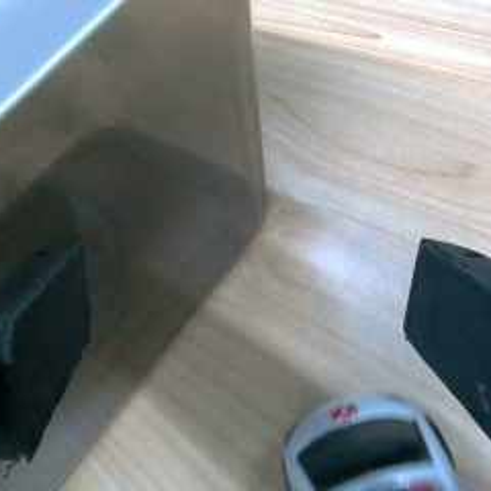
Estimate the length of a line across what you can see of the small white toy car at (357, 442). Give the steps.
True size ≈ 4.1 cm
Edge pixels: (287, 442), (444, 442)
Size in pixels = 444 - 287 = 157 px
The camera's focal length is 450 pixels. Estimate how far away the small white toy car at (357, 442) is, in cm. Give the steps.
Depth = focal length * true size / size in pixels = 450 * 4.1 / 157 = 11.8 cm
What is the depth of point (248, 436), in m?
0.14
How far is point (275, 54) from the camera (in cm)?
23.9
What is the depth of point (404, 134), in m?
0.19
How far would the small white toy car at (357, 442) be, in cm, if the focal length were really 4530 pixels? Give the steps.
Depth = focal length * true size / size in pixels = 4530 * 4.1 / 157 = 118.3 cm
